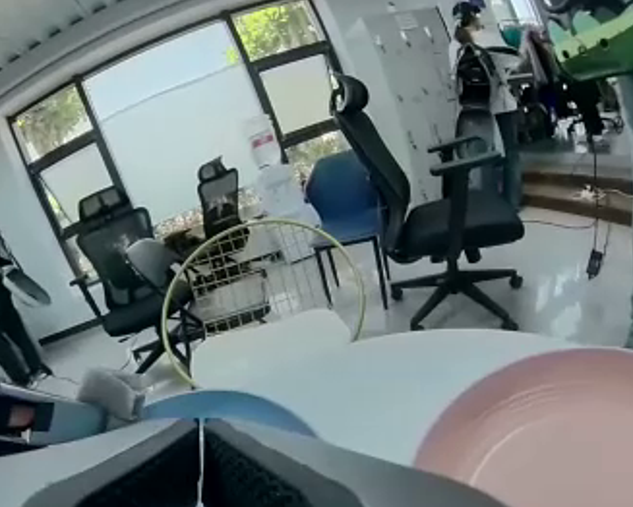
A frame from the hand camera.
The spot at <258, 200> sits 3.03 metres from the camera.
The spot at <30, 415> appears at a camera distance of 0.10 metres.
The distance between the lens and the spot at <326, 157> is 1.86 metres.
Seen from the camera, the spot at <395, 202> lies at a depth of 1.22 metres.
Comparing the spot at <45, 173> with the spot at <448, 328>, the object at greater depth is the spot at <45, 173>.
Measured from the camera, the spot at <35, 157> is 2.06 metres away.
